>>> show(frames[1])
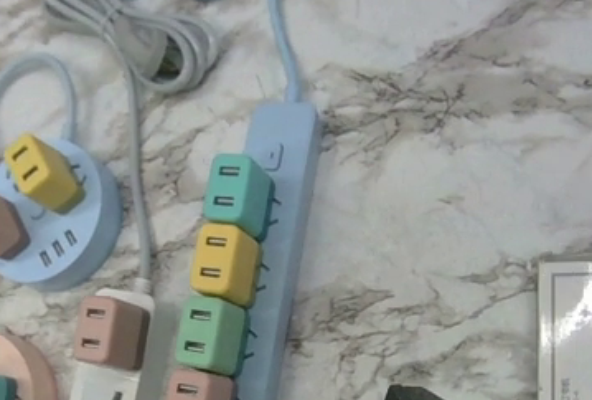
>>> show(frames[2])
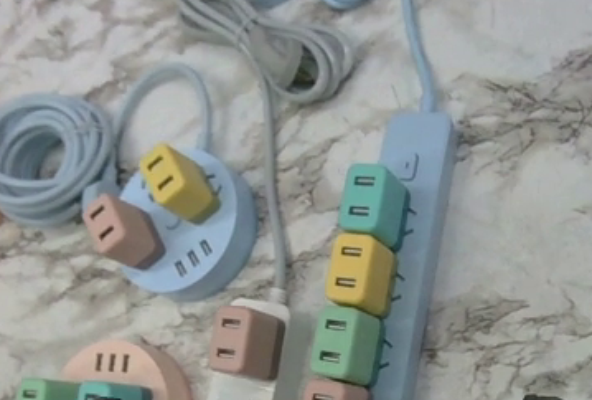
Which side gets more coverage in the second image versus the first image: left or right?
Left.
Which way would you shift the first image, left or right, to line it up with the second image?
Right.
